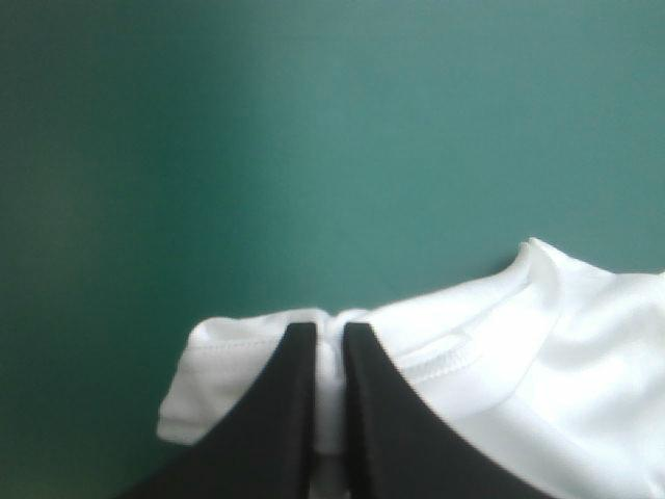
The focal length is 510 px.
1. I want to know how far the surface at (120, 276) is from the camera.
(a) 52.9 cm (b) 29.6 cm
b
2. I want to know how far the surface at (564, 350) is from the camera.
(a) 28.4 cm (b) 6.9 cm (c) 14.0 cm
a
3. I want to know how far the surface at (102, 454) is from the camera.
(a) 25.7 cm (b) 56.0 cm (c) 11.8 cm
a
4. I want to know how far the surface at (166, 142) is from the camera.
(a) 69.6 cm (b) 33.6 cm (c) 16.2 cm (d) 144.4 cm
b
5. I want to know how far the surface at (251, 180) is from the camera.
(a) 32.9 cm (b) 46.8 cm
a
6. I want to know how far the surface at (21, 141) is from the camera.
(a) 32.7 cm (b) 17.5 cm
a
